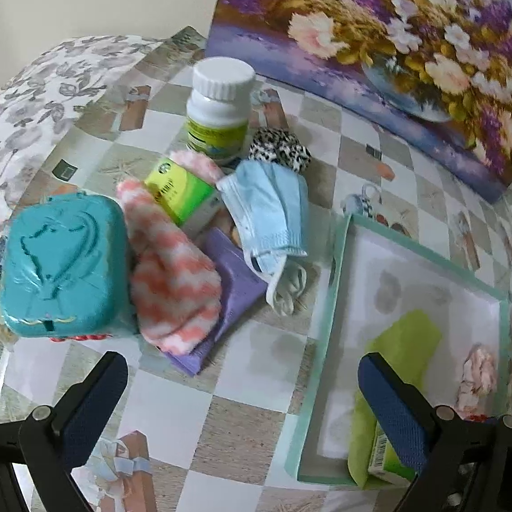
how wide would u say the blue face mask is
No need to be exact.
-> 2 in
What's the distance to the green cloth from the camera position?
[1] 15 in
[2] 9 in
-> [2] 9 in
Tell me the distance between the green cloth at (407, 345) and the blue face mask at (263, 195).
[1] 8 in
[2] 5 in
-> [1] 8 in
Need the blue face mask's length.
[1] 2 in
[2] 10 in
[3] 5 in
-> [3] 5 in
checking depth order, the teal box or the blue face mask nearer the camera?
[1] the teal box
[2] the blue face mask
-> [1] the teal box
